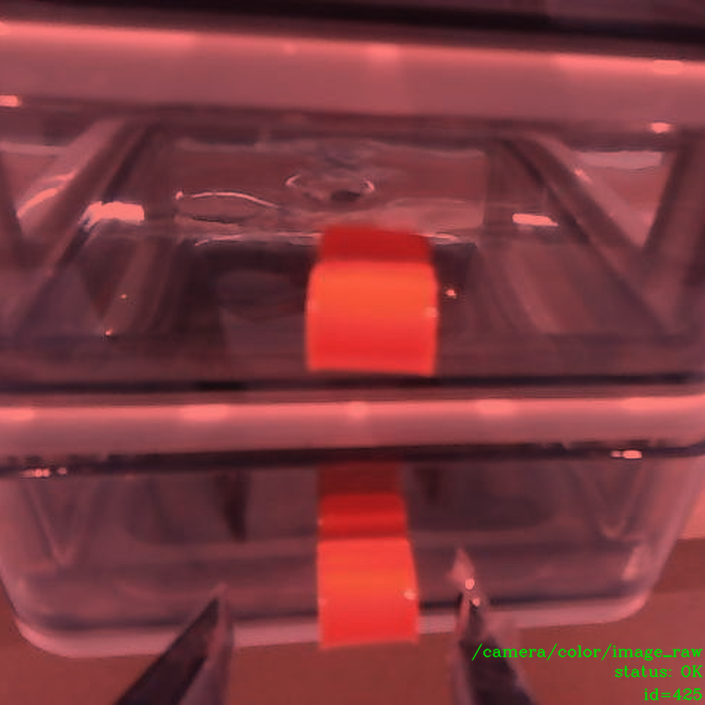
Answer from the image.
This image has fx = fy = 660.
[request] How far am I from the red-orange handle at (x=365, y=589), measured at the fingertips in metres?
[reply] 0.018 m
